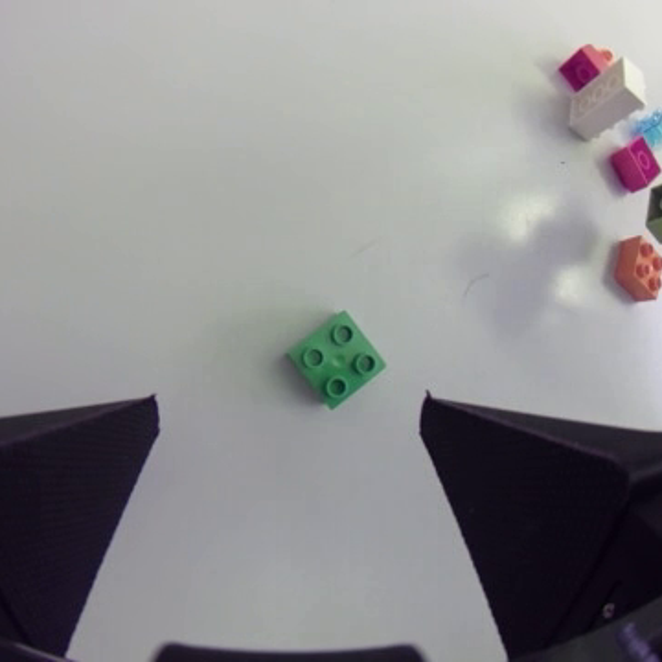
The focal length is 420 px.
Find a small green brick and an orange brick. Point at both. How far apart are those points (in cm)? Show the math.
Small green brick: pixel (335, 359), depth ≈ 17.6 cm
Orange brick: pixel (639, 260), depth ≈ 19.4 cm
Gap in the image plane ≈ 20.9 cm
Depth gap = 19.4 - 17.6 = 1.8 cm
Distance = √(gap in the image plane² + depth gap²) = √(20.9² + 1.8²) = 21.0 cm
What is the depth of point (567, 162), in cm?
21.6
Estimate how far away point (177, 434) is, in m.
0.190
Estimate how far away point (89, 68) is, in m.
0.206
